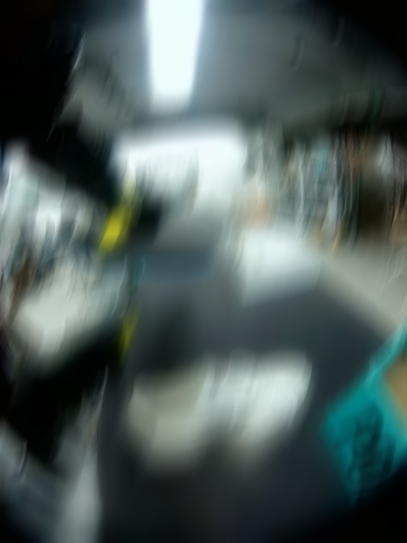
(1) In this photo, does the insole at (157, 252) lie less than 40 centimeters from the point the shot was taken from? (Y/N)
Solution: Y
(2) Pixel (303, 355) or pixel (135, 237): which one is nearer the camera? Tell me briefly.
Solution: Looks like pixel (135, 237).
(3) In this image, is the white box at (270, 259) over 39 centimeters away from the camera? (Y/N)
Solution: Y
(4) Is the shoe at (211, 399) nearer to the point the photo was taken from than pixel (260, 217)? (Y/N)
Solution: Y
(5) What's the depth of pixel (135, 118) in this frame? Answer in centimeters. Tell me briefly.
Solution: About 307.4 centimeters from the camera.
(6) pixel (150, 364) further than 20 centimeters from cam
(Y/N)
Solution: Y
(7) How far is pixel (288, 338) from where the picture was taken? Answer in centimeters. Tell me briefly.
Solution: Roughly 35.4 centimeters from the viewpoint.
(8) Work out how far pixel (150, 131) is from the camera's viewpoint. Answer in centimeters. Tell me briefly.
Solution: 342.4 centimeters or so.
